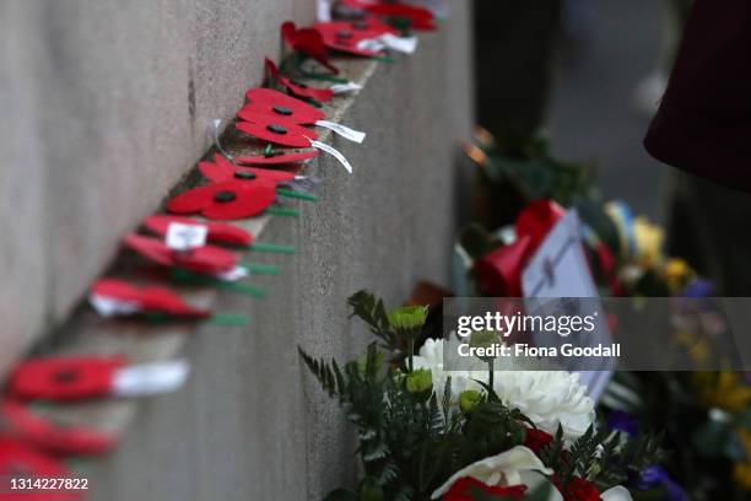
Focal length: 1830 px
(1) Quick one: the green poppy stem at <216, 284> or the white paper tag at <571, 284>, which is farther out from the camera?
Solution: the white paper tag
